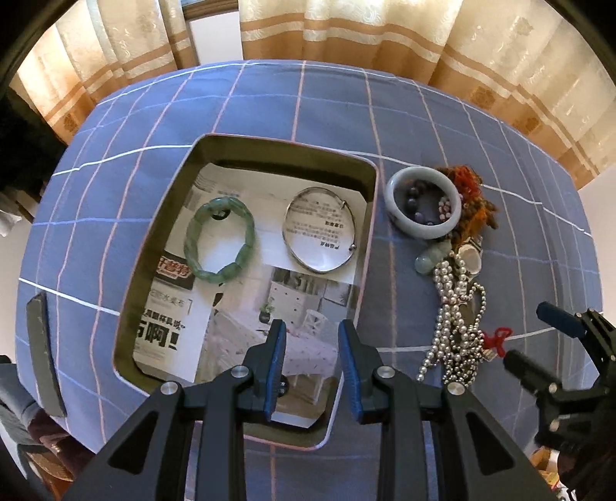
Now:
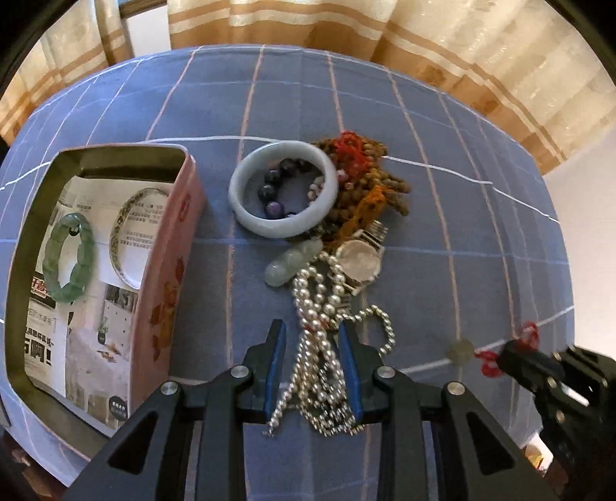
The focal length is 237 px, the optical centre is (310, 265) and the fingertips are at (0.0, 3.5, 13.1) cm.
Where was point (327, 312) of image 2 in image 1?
[457, 292]
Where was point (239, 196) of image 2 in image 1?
[395, 205]
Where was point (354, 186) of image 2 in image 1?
[469, 206]
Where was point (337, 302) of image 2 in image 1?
[462, 286]
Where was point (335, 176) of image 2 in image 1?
[459, 198]
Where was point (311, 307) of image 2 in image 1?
[450, 288]
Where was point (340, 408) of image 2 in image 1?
[462, 363]
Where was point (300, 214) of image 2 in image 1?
[444, 223]
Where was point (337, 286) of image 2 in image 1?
[462, 275]
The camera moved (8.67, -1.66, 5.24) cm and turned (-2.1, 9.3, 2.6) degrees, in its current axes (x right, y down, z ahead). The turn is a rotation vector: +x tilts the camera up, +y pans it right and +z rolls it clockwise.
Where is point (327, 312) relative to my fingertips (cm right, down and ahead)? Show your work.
Same point in image 1: (457, 292)
Lens distortion: too large to triangulate
Estimated depth ≈ 14.1 cm
Right of the camera = (x − centre x) × depth / focal length = (327 − 310) × 14.1 / 237 = 1.0 cm
Down from the camera = (y − centre y) × depth / focal length = (312 − 265) × 14.1 / 237 = 2.8 cm
From the fingertips = (right, down, depth) − fingertips = (1.0, 2.8, 14.1) − (0.0, 3.5, 13.1) = (1.0, -0.7, 1.0) cm
Would closing now pinch that exact spot? maybe
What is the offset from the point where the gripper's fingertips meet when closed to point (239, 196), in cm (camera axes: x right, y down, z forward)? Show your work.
Same point in image 1: (395, 205)
Lens distortion: too large to triangulate
Estimated depth ≈ 14.7 cm
Right of the camera ≈ -4.7 cm
Down from the camera ≈ -4.5 cm
From the fingertips = (right, down, depth) − fingertips = (-4.7, -4.5, 14.7) − (0.0, 3.5, 13.1) = (-4.7, -8.0, 1.6) cm
Would closing now pinch that exact spot? no
